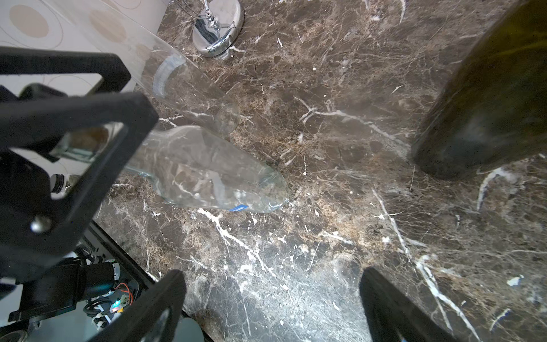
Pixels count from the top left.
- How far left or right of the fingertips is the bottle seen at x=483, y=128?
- Right: 14 centimetres
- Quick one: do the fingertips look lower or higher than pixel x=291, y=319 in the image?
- Higher
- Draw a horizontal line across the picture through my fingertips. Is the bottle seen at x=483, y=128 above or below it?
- Above
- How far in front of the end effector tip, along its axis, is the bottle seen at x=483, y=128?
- 6 centimetres
